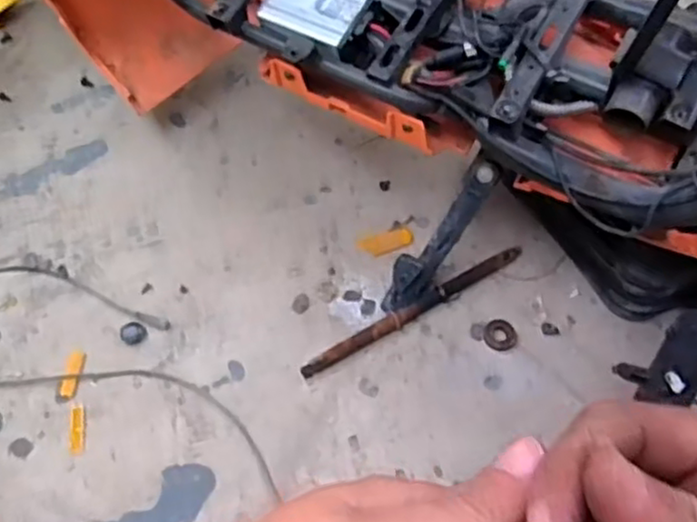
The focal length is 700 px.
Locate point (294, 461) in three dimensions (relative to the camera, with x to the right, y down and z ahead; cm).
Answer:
(-5.2, 19.4, 67.4)

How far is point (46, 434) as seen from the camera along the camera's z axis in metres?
0.67

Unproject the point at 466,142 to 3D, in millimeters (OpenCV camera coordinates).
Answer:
(116, -117, 689)

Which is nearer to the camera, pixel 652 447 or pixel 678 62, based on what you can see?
pixel 652 447

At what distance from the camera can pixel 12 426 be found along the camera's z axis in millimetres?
674

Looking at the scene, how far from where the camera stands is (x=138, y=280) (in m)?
0.76

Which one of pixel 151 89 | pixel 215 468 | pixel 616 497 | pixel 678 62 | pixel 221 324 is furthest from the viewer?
pixel 151 89

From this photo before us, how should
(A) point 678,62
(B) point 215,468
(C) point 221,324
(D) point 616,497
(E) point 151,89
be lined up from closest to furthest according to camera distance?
1. (D) point 616,497
2. (A) point 678,62
3. (B) point 215,468
4. (C) point 221,324
5. (E) point 151,89

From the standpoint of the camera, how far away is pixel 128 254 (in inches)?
30.64

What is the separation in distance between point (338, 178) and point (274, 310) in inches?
7.62

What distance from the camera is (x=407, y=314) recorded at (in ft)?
2.45

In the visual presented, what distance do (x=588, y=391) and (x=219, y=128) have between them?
1.760 ft

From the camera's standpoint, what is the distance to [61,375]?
70.8cm

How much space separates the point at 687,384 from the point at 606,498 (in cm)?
49.2

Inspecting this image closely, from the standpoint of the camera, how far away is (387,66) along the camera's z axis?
641 mm

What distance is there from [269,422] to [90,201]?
1.116 feet

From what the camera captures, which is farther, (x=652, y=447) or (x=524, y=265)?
(x=524, y=265)

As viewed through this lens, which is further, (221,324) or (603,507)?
(221,324)

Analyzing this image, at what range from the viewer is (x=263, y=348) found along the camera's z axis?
0.73 m

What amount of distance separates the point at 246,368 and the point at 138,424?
11.8cm

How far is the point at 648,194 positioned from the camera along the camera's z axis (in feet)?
1.86

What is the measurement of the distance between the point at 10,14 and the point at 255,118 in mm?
376

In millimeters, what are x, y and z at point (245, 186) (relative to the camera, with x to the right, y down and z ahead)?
(-123, -89, 833)
